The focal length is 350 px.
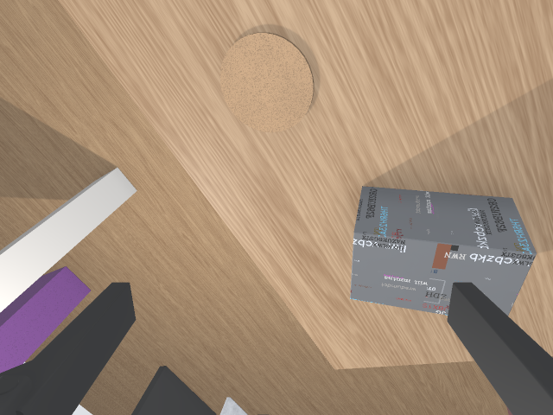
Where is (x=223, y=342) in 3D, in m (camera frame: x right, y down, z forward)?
(-0.364, 0.925, 2.393)

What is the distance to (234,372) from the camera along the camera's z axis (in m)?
2.586

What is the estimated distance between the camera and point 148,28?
371 mm

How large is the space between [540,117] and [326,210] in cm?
23.1

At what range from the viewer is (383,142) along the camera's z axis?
14.50 inches

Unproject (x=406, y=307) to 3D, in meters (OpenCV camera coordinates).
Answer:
(0.139, 0.106, 0.373)

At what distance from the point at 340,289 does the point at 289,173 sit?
0.200 metres

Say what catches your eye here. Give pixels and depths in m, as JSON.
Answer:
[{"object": "box", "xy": [437, 248], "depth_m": 0.320}, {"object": "coaster", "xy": [267, 82], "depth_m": 0.363}]

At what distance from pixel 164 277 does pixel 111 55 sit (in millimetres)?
1921

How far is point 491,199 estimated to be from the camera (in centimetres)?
36.3

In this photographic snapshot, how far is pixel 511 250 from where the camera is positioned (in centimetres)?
30.1

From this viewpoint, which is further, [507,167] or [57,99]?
[57,99]

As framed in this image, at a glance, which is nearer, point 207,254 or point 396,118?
point 396,118

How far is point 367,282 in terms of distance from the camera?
0.368 m

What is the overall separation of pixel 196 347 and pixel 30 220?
138.8 cm

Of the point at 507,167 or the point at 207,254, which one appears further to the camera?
the point at 207,254

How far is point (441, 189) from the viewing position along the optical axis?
1.247 ft

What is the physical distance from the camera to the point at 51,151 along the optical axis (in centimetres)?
180.2
